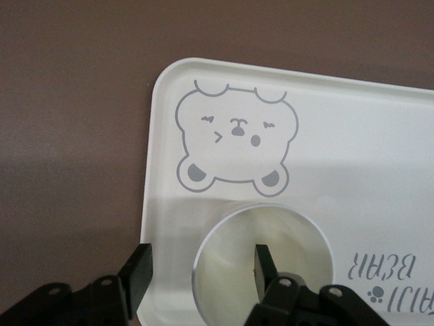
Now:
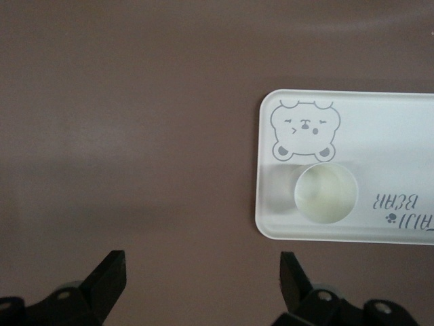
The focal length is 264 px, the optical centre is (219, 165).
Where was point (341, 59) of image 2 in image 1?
[302, 21]
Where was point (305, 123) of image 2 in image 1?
[238, 125]
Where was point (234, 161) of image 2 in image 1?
[104, 188]
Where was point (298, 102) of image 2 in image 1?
[227, 87]
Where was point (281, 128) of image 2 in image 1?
[194, 130]
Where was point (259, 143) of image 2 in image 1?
[150, 157]
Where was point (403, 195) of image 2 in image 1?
[395, 256]
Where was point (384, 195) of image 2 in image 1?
[366, 255]
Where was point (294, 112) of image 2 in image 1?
[219, 104]
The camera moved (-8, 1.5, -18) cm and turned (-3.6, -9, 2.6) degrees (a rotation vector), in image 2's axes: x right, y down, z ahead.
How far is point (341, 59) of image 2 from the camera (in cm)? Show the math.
In image 1: (302, 21)
Lens distortion: small
Without the rotation = (302, 21) rotated by (3.6, 9, -2.6) degrees = (347, -17)
Shift in y = -17 - 59 = -76 px
Pixels from centre = -17 - 165 = -182 px
Depth = (focal length * move down - pixels from centre * move ahead) / shift = (264 * 1.5 - (-182) * (-18)) / (-76) = (396 - 3276) / (-76) = -2880 / (-76) = 37.9 cm
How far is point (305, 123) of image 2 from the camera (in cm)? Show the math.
In image 1: (238, 125)
Lens distortion: small
Without the rotation = (238, 125) rotated by (3.6, 9, -2.6) degrees = (279, 105)
Shift in x = 279 - 305 = -26 px
Pixels from centre = 279 - 219 = 60 px
Depth = (focal length * move right - pixels from centre * move ahead) / shift = (264 * (-8) - 60 * (-18)) / (-26) = (-2112 - (-1080)) / (-26) = -1032 / (-26) = 39.7 cm
